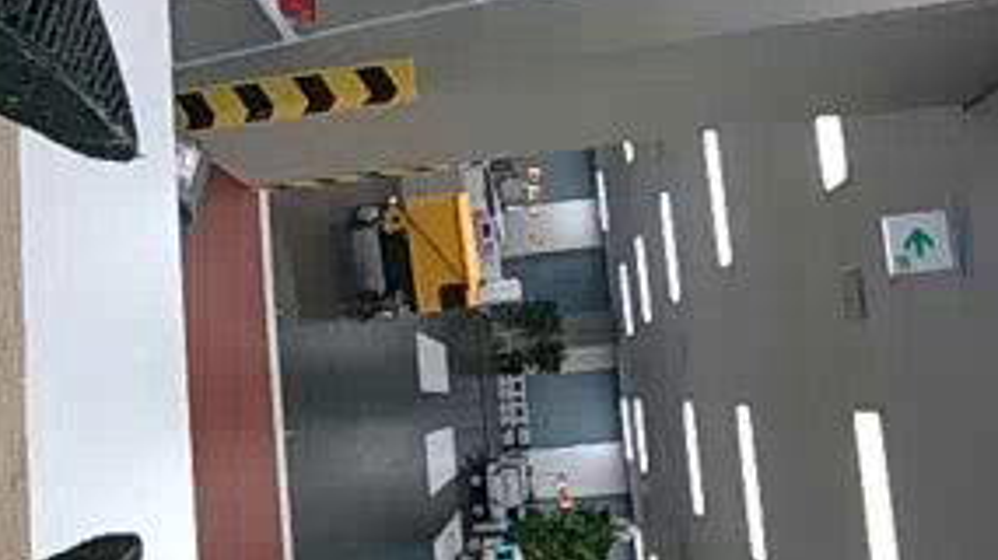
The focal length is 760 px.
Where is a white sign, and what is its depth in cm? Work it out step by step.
Position in the image: (915, 232)
Endpoints: (888, 246), (950, 239)
Size in pixels = √((950 − 888)² + (246 − 239)²) = 62 px
Real size ≈ 22.5 cm
Distance = focal length × real size ÷ size in pixels = 760 × 22.5 ÷ 62 = 275.8 cm
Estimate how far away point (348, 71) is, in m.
2.229
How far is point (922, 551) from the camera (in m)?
3.392
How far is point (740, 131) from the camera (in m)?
5.628
